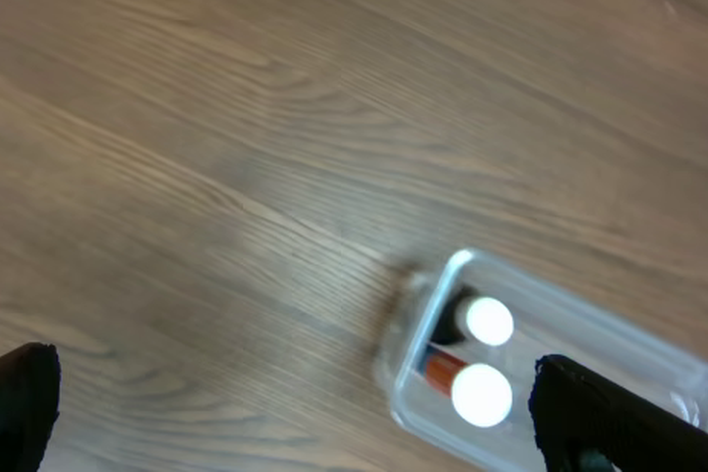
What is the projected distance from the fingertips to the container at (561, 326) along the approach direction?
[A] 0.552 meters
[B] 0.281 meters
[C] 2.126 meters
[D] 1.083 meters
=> B
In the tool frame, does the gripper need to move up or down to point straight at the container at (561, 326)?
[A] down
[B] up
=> A
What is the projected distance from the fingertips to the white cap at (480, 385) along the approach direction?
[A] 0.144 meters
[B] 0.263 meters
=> A
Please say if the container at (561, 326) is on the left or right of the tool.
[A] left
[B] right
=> B
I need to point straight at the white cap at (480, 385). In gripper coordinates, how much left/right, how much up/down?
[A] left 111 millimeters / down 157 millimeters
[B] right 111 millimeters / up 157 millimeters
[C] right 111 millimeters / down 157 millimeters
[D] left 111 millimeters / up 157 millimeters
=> C
